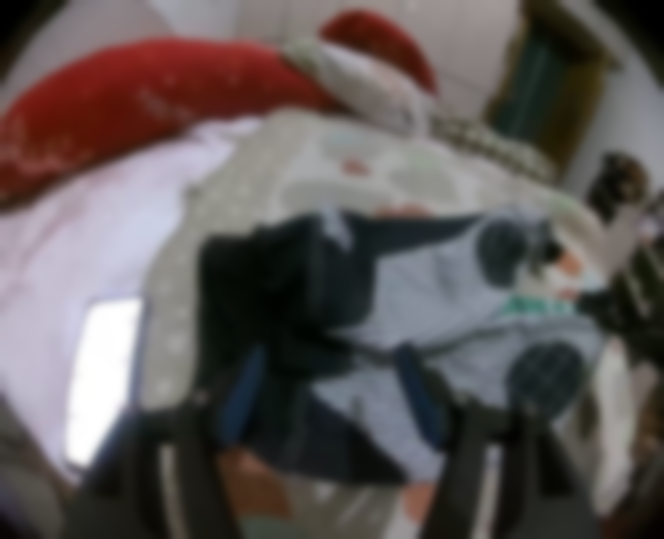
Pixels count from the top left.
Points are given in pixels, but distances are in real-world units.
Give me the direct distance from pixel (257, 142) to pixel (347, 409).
Approximately 39.2 cm.

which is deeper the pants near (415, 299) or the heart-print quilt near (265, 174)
Probably the heart-print quilt.

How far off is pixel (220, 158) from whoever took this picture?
It's 35.1 cm away.

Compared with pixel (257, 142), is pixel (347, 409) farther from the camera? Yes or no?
No

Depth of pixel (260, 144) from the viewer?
35.9 cm or so.

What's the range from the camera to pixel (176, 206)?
Maybe 25.3 cm.

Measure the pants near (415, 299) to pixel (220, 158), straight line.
approx 35.7 cm

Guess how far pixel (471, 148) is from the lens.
Close to 53.1 cm.

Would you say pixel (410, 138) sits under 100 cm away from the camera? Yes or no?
Yes

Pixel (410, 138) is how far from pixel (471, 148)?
approx 17.4 cm

